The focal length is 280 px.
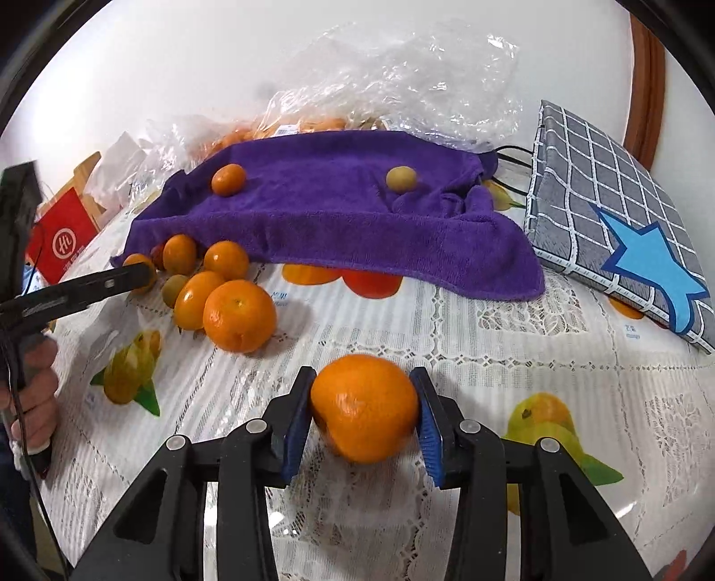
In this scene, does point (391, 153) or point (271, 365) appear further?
point (391, 153)

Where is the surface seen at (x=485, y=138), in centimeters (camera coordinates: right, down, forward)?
(13.0, -17.8, 23.4)

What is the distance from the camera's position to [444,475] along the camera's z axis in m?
0.06

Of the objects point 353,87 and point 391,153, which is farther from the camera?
point 353,87

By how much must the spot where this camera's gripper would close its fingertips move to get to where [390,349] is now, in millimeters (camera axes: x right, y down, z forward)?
(13, -14, 10)

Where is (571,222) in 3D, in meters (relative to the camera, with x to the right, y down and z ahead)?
(0.173, -0.068, 0.172)

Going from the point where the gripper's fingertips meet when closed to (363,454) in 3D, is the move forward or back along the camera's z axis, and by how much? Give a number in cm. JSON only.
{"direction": "back", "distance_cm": 4.0}

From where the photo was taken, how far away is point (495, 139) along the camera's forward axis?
22.7cm

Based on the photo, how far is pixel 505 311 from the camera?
5.86 inches

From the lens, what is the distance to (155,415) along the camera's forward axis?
0.377ft

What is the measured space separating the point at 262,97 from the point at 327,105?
0.593 ft

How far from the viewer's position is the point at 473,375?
0.12 meters

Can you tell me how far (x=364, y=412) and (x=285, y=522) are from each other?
0.202ft

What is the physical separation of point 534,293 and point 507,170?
0.718 feet

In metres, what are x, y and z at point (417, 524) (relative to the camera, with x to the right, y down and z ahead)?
(0.021, 0.085, 0.080)

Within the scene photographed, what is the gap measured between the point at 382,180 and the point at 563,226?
0.564 feet

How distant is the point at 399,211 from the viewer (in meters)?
0.21

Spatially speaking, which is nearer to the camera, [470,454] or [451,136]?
[470,454]

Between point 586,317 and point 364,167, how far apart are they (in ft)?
0.84

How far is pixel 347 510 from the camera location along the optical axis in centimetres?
8.7

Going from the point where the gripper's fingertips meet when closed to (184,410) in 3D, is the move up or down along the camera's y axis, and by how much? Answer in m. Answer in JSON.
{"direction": "down", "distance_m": 0.021}

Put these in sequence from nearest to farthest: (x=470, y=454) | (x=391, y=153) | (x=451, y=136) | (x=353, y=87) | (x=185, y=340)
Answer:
(x=470, y=454), (x=185, y=340), (x=451, y=136), (x=391, y=153), (x=353, y=87)

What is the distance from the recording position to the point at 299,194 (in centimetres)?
25.1

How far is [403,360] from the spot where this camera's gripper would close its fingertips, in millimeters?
22

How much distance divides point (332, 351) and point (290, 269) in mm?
76

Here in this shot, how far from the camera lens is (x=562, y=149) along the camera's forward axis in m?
0.21

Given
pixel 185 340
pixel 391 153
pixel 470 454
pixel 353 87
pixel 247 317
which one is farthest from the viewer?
pixel 353 87
